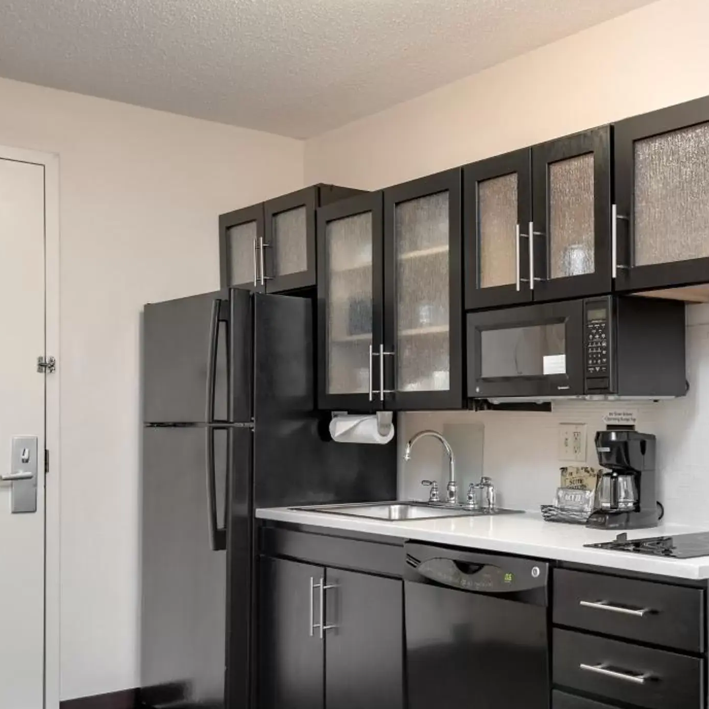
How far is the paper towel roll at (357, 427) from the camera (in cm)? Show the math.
Edges: (328, 427), (395, 427)
Physical size ≈ 24.8 cm
Apparent size = 395 − 328 = 67 px
Focal length ≈ 1020 px
Depth = focal length × physical size ÷ apparent size = 1020 × 24.8 ÷ 67 = 377.6 cm
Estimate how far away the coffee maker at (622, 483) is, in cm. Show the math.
Edges: (626, 426), (626, 528)
Physical size ≈ 30.1 cm
Apparent size = 528 − 426 = 102 px
Depth = focal length × physical size ÷ apparent size = 1020 × 30.1 ÷ 102 = 301.0 cm
